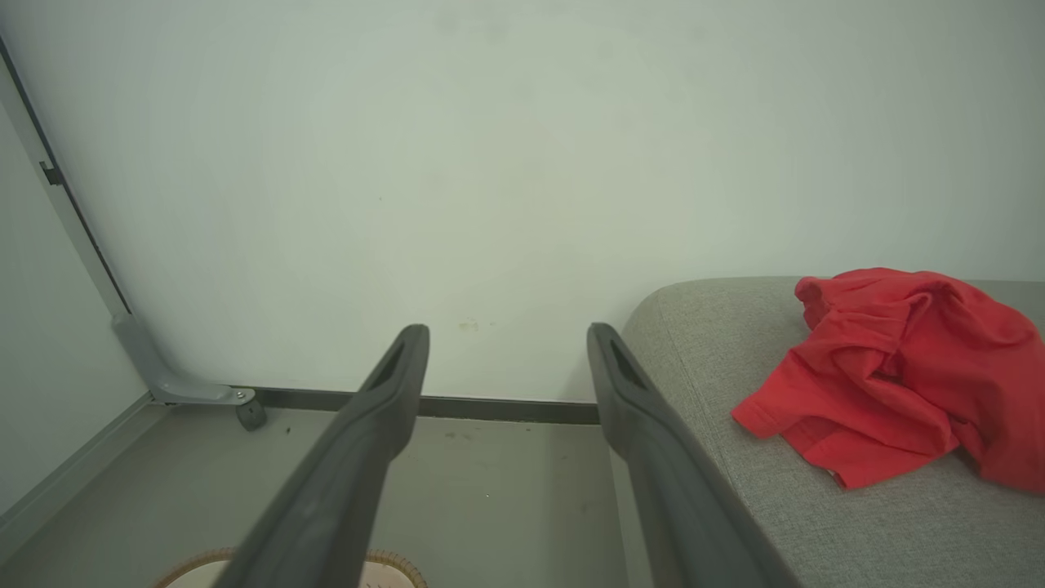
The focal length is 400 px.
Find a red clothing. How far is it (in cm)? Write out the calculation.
Position in the image: (909, 380)
Endpoints: (887, 478), (892, 270)
Size in the image = √((892 - 887)² + (478 - 270)²) = 208 px
Actual size ≈ 12.9 cm
Distance from the camera = focal length · actual size / size in the image = 400 · 12.9 / 208 = 24.8 cm
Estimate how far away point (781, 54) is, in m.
0.421
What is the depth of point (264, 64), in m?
0.493
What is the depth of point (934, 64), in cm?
39.8
